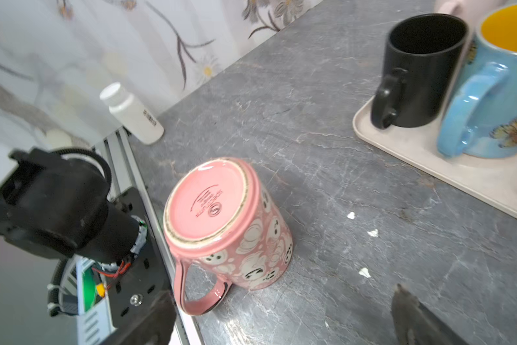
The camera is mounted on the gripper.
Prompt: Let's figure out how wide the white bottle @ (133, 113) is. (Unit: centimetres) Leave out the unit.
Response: 5.2

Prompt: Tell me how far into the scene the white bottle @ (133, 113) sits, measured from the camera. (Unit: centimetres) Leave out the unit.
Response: 40.8

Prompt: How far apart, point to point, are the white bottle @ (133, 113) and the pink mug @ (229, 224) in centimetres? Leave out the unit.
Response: 37.3

